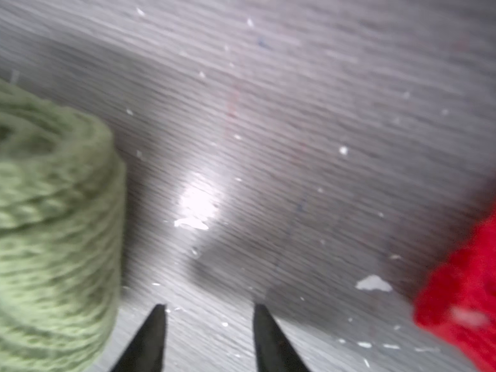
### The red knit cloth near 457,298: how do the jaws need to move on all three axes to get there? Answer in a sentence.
The displacement from the fingertips to the red knit cloth near 457,298 in the end-effector frame is 6.9 centimeters to the right, 3.5 centimeters up and 2.0 centimeters back.

